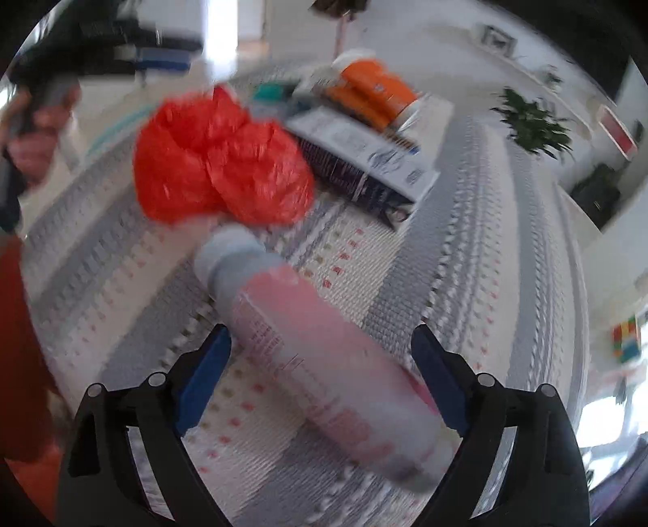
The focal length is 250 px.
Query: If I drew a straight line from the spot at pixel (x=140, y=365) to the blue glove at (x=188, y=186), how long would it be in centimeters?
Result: not in the image
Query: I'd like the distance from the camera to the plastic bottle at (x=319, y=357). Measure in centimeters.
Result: 10.2
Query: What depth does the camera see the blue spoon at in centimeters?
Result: not in the image
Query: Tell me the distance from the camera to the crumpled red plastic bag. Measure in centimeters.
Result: 14.7
